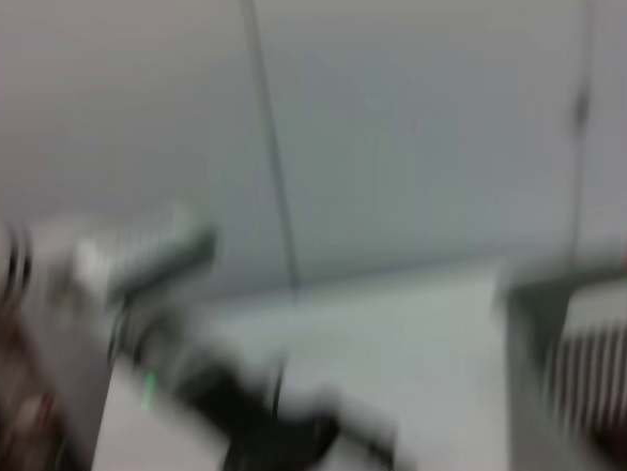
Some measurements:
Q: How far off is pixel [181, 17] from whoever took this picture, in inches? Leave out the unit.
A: 26.8
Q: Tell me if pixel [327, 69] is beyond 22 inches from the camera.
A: yes
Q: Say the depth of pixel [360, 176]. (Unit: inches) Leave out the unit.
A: 30.7
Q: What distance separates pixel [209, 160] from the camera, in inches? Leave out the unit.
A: 29.8
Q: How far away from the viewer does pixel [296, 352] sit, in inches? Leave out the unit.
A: 29.4
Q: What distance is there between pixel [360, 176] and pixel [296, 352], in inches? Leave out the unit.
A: 8.8
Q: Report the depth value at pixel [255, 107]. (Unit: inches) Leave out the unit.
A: 28.8
